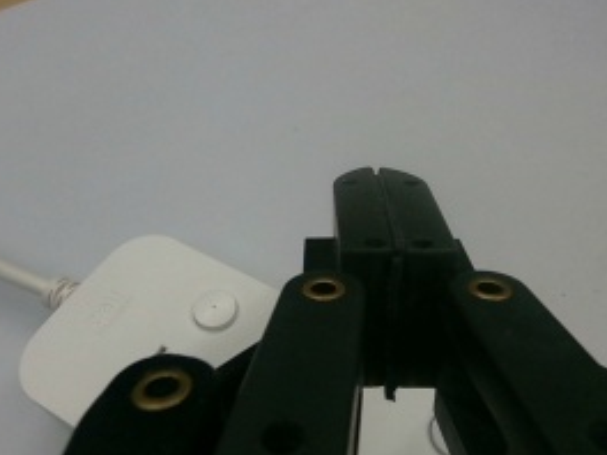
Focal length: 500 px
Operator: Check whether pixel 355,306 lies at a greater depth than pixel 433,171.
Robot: No.
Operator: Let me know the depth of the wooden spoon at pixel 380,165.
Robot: The camera can't see the wooden spoon from here.
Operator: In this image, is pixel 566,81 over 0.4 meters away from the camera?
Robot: No.
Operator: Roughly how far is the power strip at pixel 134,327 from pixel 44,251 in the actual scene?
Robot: 0.082 meters.
